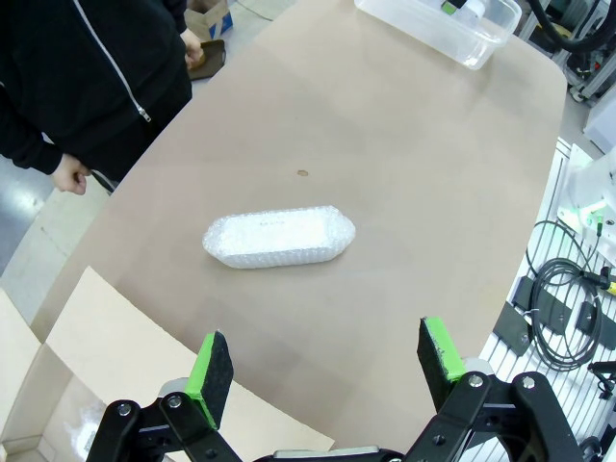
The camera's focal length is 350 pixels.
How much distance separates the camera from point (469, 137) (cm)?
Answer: Approx. 52.4 cm
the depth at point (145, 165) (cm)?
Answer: Approx. 51.1 cm
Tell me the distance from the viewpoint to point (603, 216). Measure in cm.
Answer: Approx. 56.3 cm
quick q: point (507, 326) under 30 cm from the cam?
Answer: No
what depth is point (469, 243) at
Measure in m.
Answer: Approx. 0.474 m
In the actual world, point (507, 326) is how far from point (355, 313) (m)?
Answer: Approx. 0.343 m
